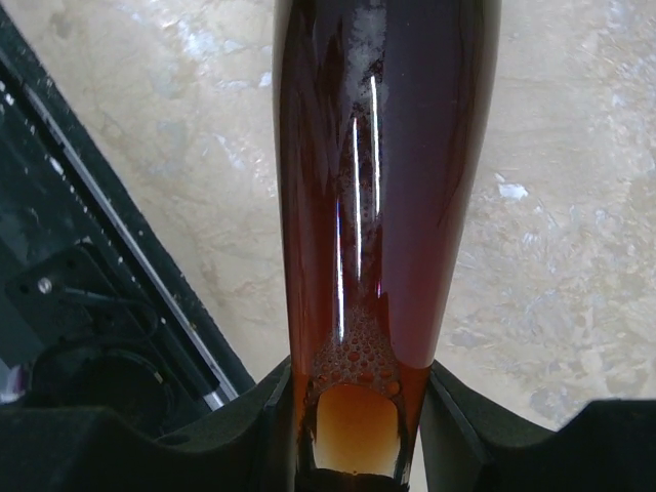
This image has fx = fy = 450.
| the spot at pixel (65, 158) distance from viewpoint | 28.4 cm |
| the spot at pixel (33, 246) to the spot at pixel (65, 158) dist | 6.3 cm |
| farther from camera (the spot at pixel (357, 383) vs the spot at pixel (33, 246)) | The spot at pixel (33, 246) |
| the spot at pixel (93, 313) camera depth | 30.5 cm |
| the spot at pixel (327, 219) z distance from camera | 11.4 cm |
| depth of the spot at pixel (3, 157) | 28.7 cm |
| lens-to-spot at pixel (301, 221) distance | 11.8 cm |
